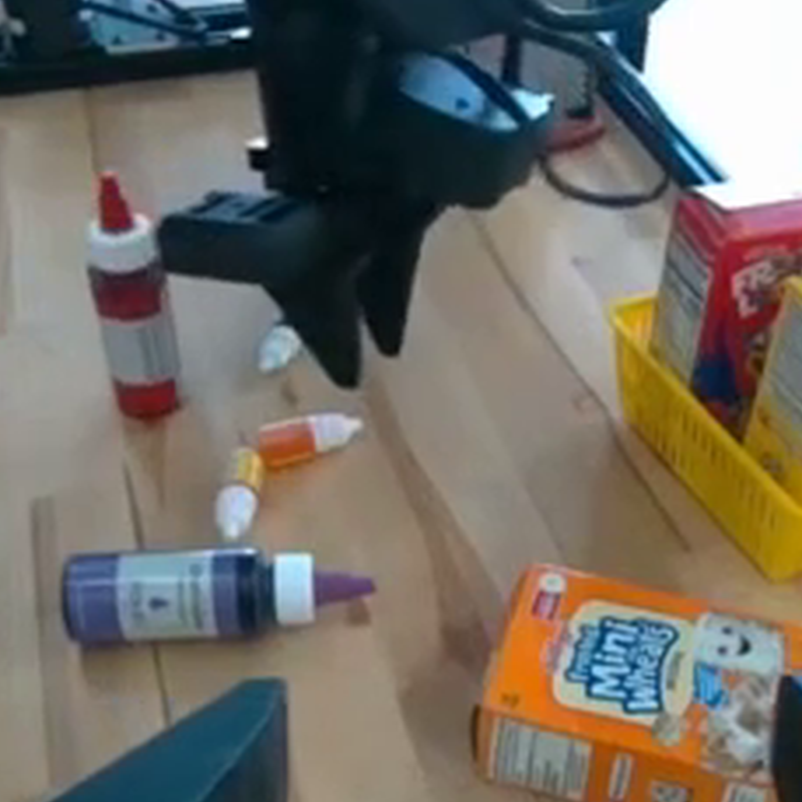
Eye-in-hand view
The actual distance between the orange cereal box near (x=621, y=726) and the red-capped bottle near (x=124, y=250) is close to 291 millimetres.
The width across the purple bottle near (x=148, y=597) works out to 32 millimetres.
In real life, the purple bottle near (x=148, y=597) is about 118 millimetres long.
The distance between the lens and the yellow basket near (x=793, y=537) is 462 millimetres.
